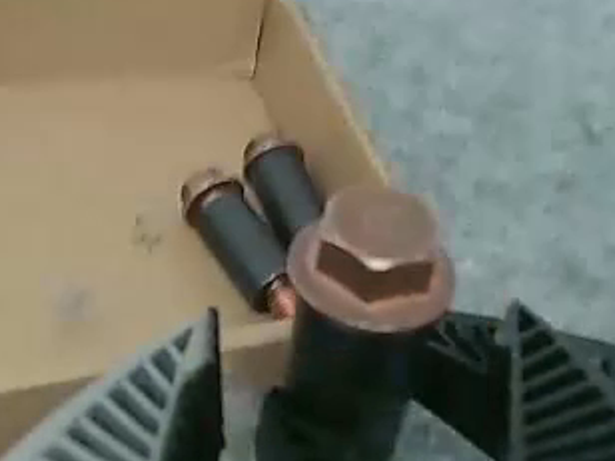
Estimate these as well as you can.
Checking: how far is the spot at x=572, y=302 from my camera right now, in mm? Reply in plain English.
The distance from the camera to the spot at x=572, y=302 is 307 mm.
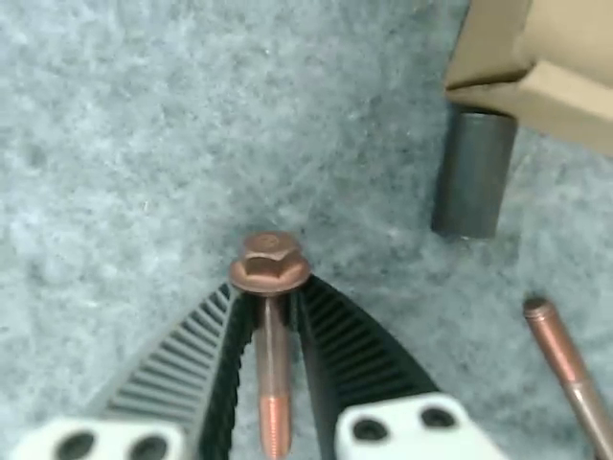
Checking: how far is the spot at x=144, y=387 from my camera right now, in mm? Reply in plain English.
The distance from the camera to the spot at x=144, y=387 is 84 mm.
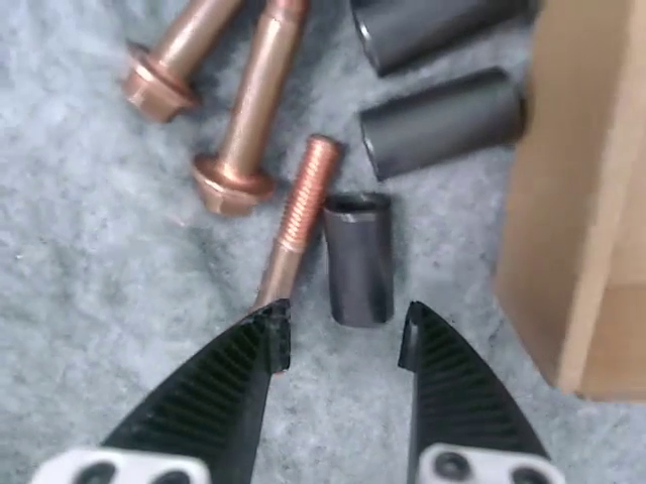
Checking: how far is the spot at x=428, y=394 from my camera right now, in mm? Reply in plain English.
The distance from the camera to the spot at x=428, y=394 is 93 mm.
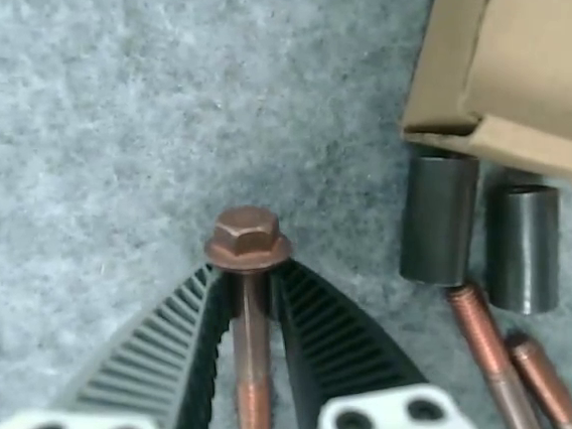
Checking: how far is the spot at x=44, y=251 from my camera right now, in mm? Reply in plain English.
The distance from the camera to the spot at x=44, y=251 is 134 mm.
